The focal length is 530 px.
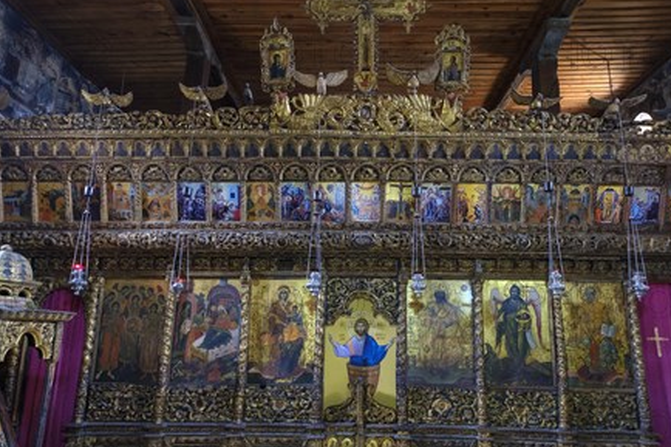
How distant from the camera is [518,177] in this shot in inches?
216

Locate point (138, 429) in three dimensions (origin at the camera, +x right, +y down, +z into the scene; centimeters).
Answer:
(-204, 213, 557)

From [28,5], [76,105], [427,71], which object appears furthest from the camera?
[76,105]

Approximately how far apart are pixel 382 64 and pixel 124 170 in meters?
3.82

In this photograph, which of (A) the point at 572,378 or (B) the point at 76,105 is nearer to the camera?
(A) the point at 572,378

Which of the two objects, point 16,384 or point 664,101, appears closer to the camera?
point 16,384

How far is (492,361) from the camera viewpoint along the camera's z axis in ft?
18.3

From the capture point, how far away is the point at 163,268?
595 cm

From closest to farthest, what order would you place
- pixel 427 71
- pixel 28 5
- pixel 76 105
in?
pixel 427 71
pixel 28 5
pixel 76 105

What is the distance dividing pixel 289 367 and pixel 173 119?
2916 mm

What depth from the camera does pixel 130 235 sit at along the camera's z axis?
581 cm

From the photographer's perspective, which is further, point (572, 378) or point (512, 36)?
point (512, 36)

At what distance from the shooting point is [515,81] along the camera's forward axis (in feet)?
22.2

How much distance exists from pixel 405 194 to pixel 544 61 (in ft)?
8.81

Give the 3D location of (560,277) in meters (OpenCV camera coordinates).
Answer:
(2.15, 0.52, 4.92)

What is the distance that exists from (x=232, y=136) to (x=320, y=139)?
0.93 meters

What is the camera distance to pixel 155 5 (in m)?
6.42

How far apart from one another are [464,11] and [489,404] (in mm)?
4584

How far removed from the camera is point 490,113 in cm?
546

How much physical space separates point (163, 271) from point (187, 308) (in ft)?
1.65

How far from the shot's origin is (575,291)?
18.7 feet

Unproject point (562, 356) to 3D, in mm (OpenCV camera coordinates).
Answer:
(2393, 1402, 5439)

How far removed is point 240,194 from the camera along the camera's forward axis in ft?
18.9
